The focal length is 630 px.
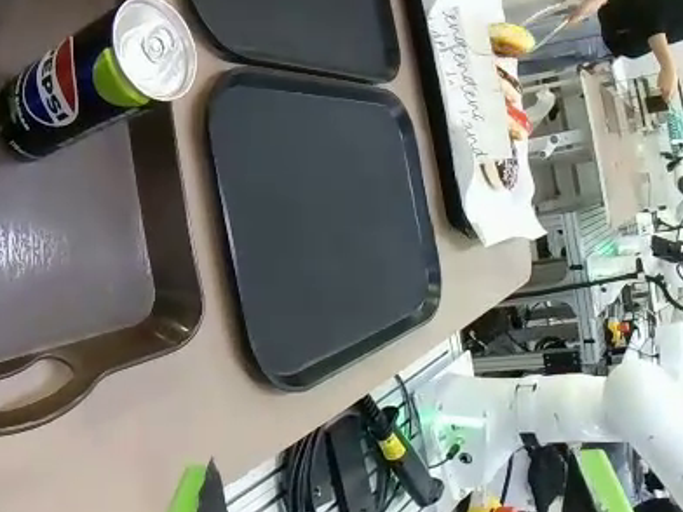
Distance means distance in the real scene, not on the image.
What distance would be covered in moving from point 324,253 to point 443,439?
536 millimetres

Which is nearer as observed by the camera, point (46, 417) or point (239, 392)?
point (46, 417)

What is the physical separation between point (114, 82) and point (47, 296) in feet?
0.463

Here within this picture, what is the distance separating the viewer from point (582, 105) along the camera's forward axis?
7.663ft

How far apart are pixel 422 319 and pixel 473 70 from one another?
0.371 meters

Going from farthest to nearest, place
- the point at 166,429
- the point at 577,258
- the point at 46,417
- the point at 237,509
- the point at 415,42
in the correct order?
1. the point at 577,258
2. the point at 415,42
3. the point at 237,509
4. the point at 166,429
5. the point at 46,417

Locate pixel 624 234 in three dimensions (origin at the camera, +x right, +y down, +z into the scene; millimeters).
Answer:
(1255, -108, 2603)

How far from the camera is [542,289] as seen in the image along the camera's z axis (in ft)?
8.656

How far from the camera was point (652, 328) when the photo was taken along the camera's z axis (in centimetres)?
264.0

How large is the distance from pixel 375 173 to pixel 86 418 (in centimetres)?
41.3

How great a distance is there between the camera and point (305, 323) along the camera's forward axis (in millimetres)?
536

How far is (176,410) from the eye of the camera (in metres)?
0.407

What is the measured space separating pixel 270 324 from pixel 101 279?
162 mm

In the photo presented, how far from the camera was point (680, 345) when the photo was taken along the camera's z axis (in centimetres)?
239.8

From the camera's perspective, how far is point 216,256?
46.0 cm

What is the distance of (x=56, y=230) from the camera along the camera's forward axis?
0.346 m

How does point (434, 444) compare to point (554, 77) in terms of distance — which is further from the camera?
point (554, 77)

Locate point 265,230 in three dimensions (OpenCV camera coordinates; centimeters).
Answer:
(-6.1, -2.1, 50.6)

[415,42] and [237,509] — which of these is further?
[415,42]

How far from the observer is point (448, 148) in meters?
0.797

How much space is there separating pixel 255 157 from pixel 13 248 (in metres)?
0.229

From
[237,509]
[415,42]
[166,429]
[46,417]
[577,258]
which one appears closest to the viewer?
[46,417]

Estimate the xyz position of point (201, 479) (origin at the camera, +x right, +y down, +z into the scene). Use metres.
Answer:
(-0.030, 0.046, 0.124)
